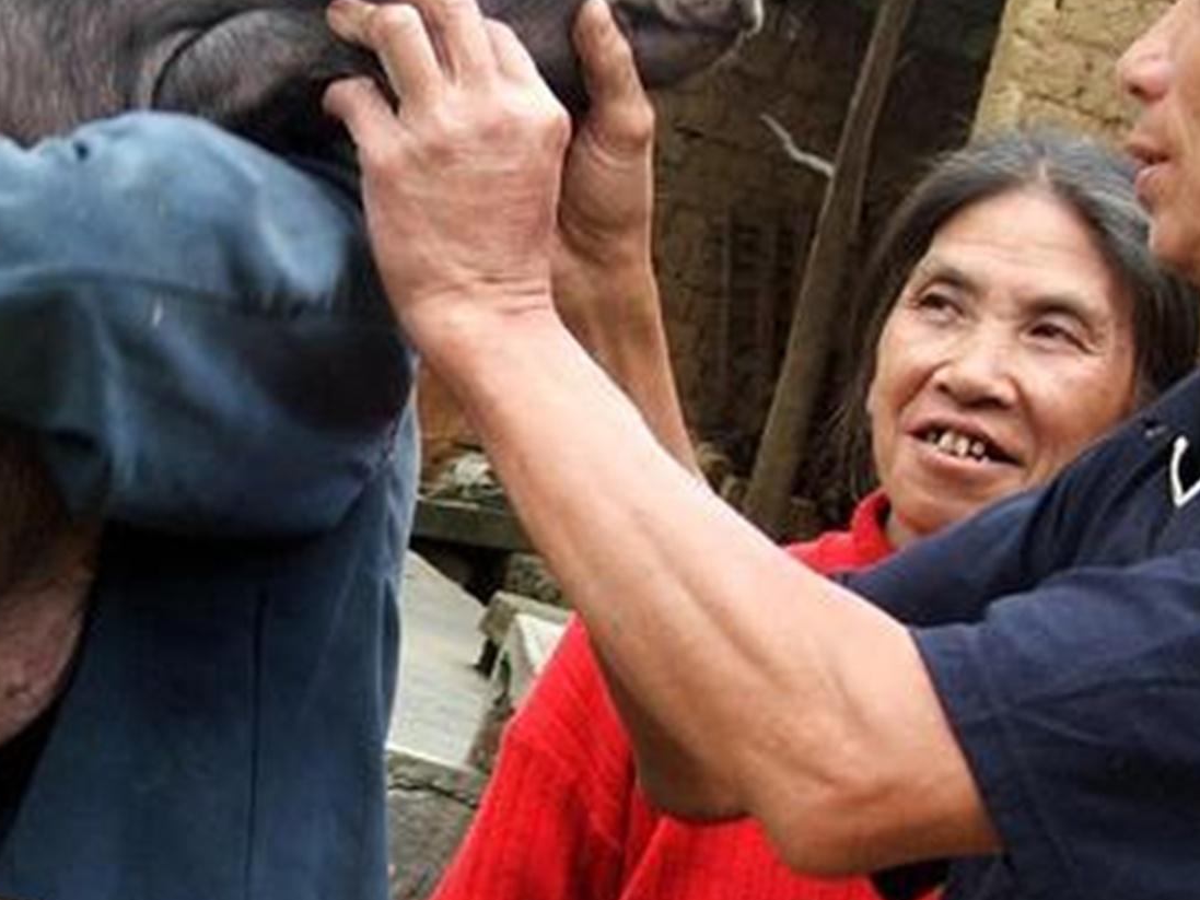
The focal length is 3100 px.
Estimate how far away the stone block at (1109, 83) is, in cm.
850.0
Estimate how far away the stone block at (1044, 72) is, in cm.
848.4
